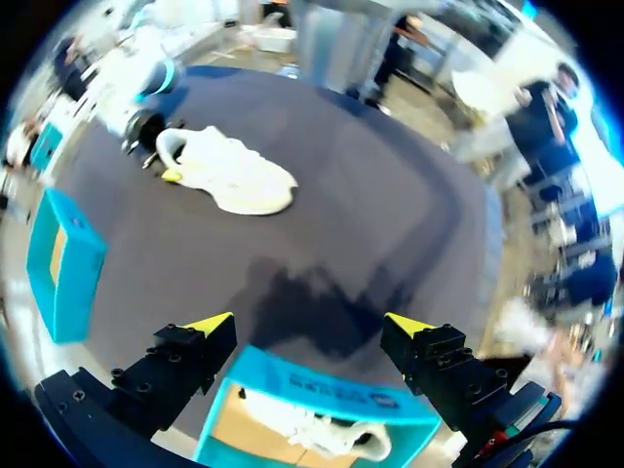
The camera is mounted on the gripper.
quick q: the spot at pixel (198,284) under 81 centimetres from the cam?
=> Yep.
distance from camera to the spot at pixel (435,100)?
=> Roughly 164.8 centimetres.
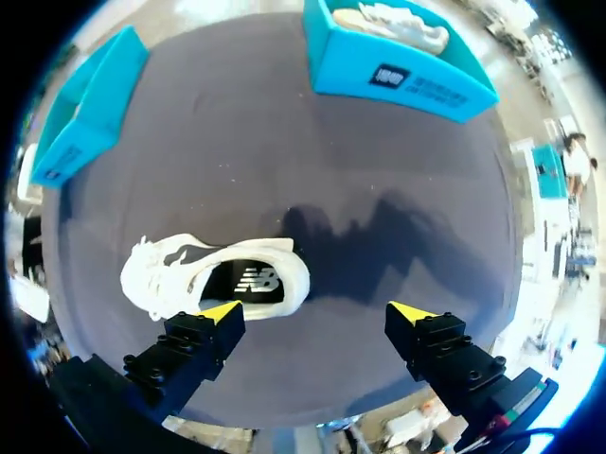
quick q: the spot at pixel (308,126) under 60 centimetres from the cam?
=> Yep.
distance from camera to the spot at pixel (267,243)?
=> Roughly 26.1 centimetres.
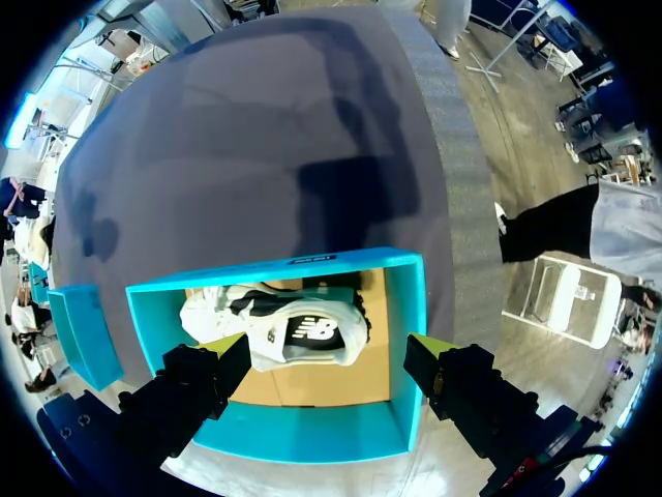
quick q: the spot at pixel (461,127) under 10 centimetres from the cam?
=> Nope.
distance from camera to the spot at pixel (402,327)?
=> Roughly 25.2 centimetres.
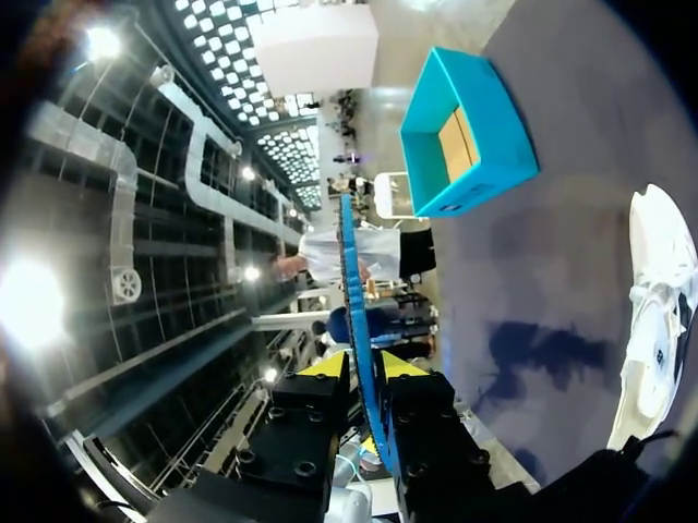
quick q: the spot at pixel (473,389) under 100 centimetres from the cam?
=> Yep.
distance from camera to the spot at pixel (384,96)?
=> Roughly 330.6 centimetres.
